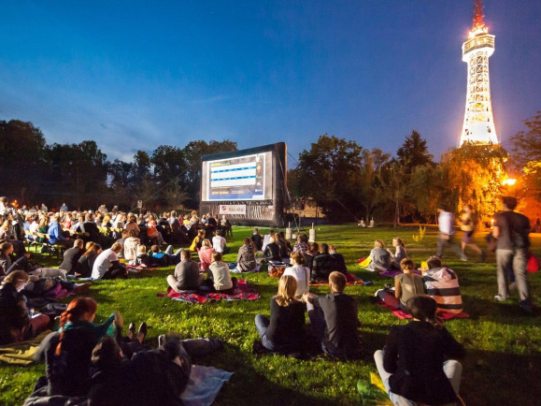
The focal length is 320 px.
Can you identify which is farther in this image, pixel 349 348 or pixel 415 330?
pixel 349 348

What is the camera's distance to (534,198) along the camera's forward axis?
17098 mm

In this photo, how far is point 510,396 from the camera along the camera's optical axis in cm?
320

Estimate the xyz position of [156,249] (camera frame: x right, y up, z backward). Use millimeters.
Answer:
(-3858, -1560, -10704)

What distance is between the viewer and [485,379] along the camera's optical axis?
11.5ft

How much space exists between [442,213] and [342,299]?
272 inches

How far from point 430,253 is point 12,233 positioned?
1419 cm

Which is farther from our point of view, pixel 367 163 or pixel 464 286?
pixel 367 163

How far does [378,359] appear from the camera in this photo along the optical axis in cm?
301

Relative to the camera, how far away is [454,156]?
78.8 feet

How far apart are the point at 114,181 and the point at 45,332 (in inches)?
1912

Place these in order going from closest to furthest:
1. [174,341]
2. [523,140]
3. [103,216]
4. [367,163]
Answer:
[174,341] → [103,216] → [523,140] → [367,163]

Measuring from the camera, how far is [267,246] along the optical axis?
30.9ft

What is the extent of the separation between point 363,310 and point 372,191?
90.5 feet

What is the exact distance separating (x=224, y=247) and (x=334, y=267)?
223 inches

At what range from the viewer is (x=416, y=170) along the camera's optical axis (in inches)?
1086

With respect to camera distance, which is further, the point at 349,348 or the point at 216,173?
the point at 216,173

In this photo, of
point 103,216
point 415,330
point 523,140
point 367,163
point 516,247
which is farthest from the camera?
point 367,163

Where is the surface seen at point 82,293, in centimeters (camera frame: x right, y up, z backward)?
(-379, -182, -630)

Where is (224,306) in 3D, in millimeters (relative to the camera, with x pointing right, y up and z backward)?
(-818, -1819, -5674)

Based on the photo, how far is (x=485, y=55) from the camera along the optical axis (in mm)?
63259

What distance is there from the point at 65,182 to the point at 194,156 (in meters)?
18.2

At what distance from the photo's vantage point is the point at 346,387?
3223mm
